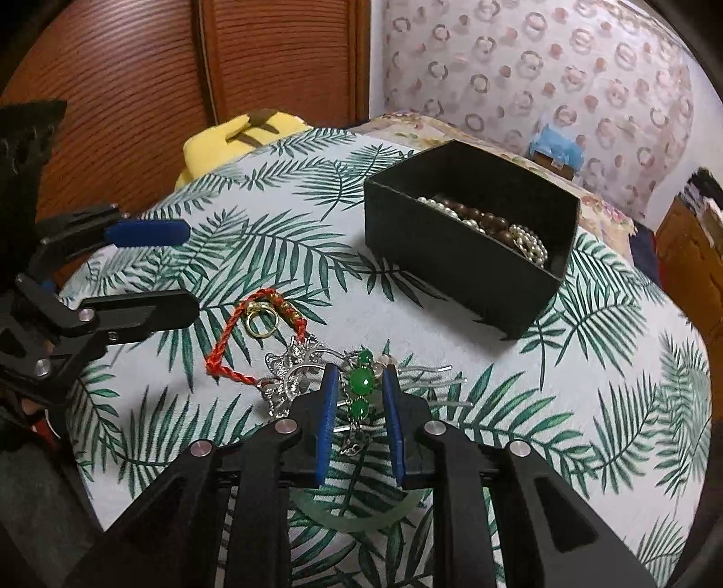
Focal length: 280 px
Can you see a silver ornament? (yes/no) Yes.
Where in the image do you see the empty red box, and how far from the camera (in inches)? Can't see any empty red box.
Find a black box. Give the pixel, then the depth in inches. x=460, y=267, 6.0 inches
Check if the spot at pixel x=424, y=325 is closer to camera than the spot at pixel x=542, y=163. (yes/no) Yes.
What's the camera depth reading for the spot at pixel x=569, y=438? About 4.5 inches.
